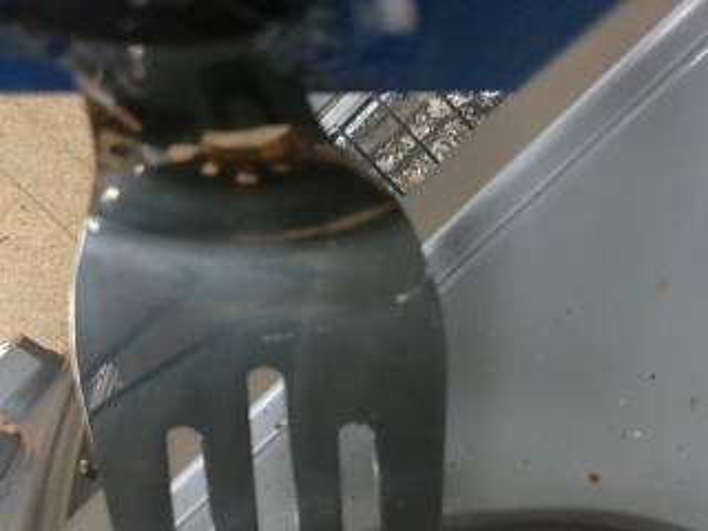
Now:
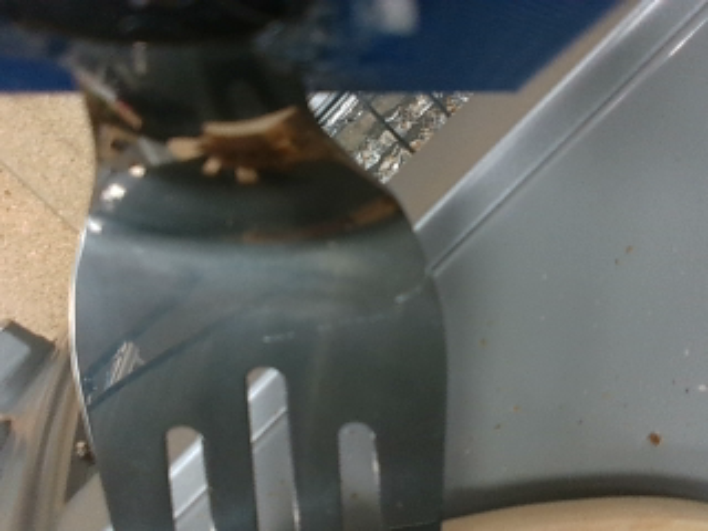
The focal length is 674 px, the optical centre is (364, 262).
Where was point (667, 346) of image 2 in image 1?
[604, 396]
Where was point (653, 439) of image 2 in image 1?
[593, 478]
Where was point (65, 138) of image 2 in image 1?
[78, 157]
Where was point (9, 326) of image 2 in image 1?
[22, 342]
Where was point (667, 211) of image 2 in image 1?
[603, 278]
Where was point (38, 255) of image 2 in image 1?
[51, 266]
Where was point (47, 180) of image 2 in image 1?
[61, 196]
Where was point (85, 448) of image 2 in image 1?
[87, 466]
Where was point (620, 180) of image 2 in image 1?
[560, 250]
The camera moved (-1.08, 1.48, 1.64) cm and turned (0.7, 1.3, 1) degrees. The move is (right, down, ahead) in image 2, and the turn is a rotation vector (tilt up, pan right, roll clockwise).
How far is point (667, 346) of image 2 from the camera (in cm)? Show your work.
In image 1: (604, 396)
Lens distortion: small
Corrected for the turn = (604, 396) rotated by (-0.7, -1.3, -1) degrees = (590, 399)
Disparity in x = 590 − 667 = -77 px
Pixels from centre = 590 − 364 = 226 px
Depth = (focal length × move right − pixels from centre × move ahead) ÷ disparity = (674 × (-1.08) − 226 × 1.64) ÷ (-77) = (-727.92 − 370.64) ÷ (-77) = -1098.56 ÷ (-77) = 14.3 cm
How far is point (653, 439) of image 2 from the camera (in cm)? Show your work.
In image 1: (593, 478)
Lens distortion: small
Corrected for the turn = (593, 478) rotated by (-0.7, -1.3, -1) degrees = (581, 482)
Disparity in x = 581 − 653 = -72 px
Pixels from centre = 581 − 364 = 217 px
Depth = (focal length × move right − pixels from centre × move ahead) ÷ disparity = (674 × (-1.08) − 217 × 1.64) ÷ (-72) = (-727.92 − 355.88) ÷ (-72) = -1083.8 ÷ (-72) = 15.1 cm
